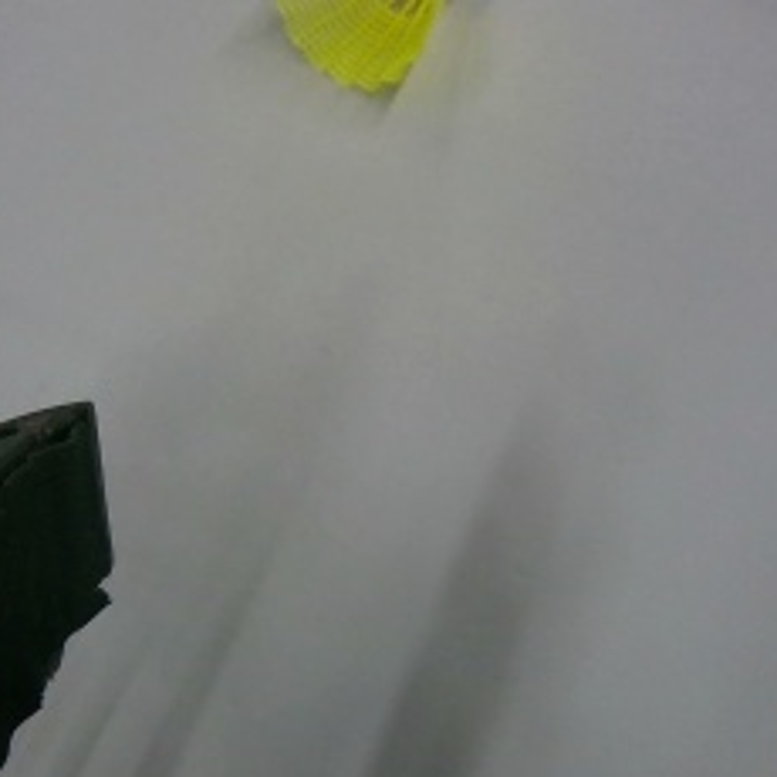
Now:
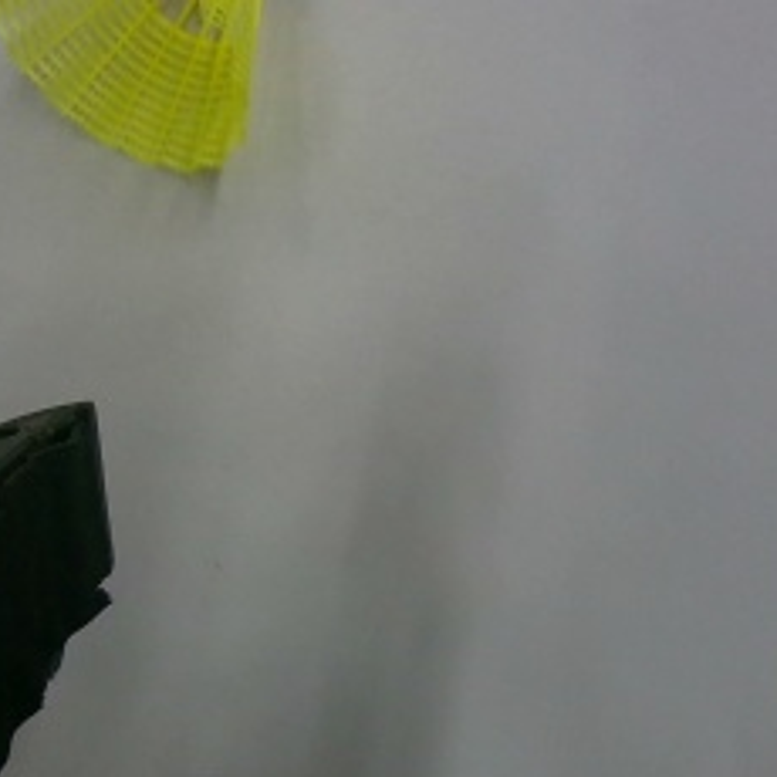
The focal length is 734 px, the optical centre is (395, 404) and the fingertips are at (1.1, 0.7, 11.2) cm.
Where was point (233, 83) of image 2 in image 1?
[419, 41]
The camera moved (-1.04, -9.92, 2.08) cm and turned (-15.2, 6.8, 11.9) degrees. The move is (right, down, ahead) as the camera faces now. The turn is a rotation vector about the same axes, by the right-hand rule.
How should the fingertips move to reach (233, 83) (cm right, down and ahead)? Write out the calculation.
Match in image 1: (419, 41)
Lens distortion: small
Without the rotation = (419, 41) rotated by (15.2, -6.8, -11.9) degrees = (213, -237)
Disparity in y = -237 − 83 = -320 px
Pixels from centre = -237 − 404 = -641 px
Depth = (focal length × move down − pixels from centre × move ahead) / disparity = (734 × (-9.92) − (-641) × 2.08) / (-320) = (-7281.28 − (-1333.28)) / (-320) = -5948 / (-320) = 18.6 cm
Right of the camera = (x − centre x) × depth / focal length = (233 − 395) × 18.6 / 734 = -4.1 cm
Down from the camera = (y − centre y) × depth / focal length = (83 − 404) × 18.6 / 734 = -8.1 cm
From the fingertips = (right, down, depth) − fingertips = (-4.1, -8.1, 18.6) − (1.1, 0.7, 11.2) = (-5.2, -8.8, 7.4) cm
Between the fingers? no
